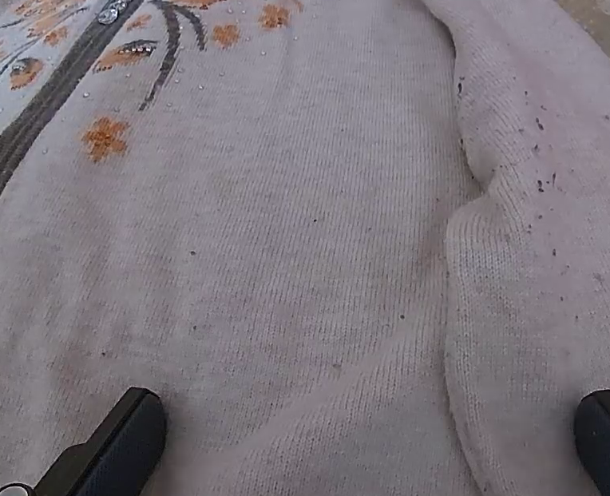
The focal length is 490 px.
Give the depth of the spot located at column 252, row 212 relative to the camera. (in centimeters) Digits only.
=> 12.7
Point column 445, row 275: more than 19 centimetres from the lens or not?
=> No.
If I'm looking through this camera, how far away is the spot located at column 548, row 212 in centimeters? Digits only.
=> 11.3
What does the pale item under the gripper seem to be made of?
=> It seems to be made of soft knitted fabric.
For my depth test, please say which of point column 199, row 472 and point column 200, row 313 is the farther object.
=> point column 200, row 313
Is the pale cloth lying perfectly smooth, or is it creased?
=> Creased, with a raised fold
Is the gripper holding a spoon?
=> No, there is no spoon in the gripper.
